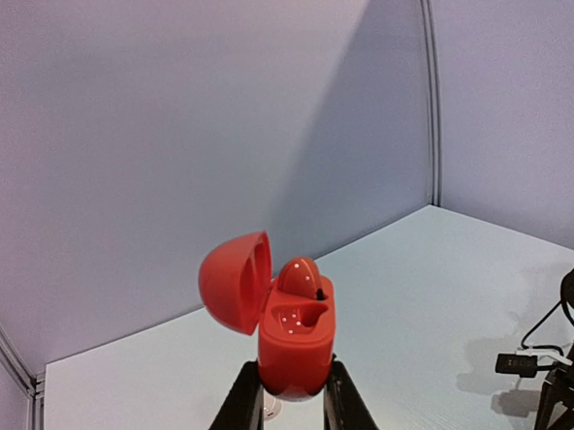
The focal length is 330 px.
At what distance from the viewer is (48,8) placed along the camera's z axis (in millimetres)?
356

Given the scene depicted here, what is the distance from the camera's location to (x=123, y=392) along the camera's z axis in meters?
0.441

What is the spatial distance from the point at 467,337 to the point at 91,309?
26.14 inches

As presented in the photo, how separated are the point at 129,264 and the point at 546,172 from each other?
0.981 meters

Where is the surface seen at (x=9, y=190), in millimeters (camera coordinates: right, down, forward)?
(-450, -36, 403)

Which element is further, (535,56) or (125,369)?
(535,56)

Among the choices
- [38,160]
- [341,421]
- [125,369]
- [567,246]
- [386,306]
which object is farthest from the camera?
[567,246]

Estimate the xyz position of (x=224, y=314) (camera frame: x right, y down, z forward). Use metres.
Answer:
(-0.016, 0.025, 0.081)

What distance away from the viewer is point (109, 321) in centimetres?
55.1

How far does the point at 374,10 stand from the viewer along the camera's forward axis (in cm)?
69.6

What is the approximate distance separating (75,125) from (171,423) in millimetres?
476

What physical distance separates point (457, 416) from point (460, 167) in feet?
2.491

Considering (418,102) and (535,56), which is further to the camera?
(418,102)

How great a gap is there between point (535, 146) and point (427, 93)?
356mm

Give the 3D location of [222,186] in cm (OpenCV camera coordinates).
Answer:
(-12.2, -5.4, 61.4)

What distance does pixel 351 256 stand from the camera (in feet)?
2.520

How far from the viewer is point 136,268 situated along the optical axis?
560 millimetres

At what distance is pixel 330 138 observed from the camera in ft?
2.367

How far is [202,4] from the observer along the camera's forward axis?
490 millimetres

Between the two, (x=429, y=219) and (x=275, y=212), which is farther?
(x=429, y=219)

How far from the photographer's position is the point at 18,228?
0.425 m

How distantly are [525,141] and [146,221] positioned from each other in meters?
0.903

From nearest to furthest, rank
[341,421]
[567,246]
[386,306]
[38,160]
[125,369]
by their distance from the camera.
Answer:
[341,421] < [38,160] < [125,369] < [386,306] < [567,246]
